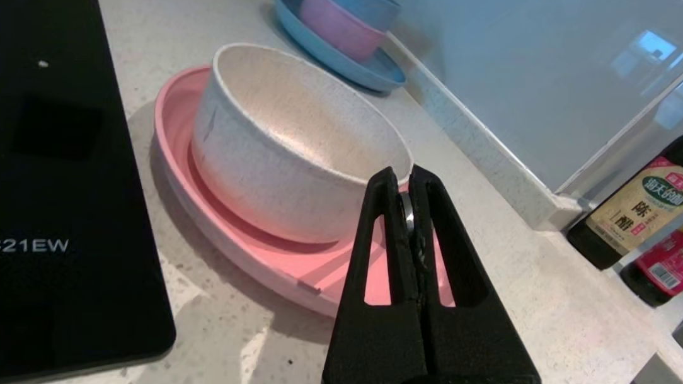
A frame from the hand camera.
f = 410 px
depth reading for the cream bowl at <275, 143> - 16.8 centimetres
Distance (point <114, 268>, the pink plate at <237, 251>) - 4.3 centimetres
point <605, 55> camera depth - 44.5 centimetres
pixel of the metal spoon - metal spoon not visible
